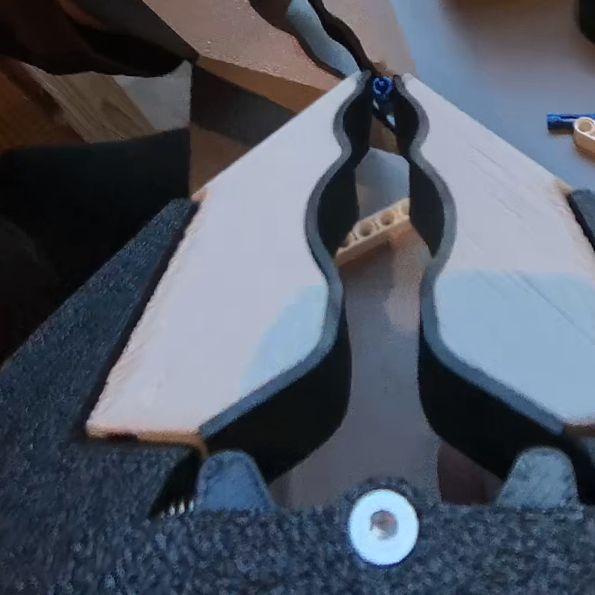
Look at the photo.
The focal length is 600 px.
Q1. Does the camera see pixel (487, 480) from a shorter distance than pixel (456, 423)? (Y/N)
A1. N

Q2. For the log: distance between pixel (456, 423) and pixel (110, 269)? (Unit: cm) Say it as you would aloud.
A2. Five centimetres

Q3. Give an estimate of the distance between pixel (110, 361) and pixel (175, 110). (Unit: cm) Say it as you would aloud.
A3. One hundred twenty-five centimetres

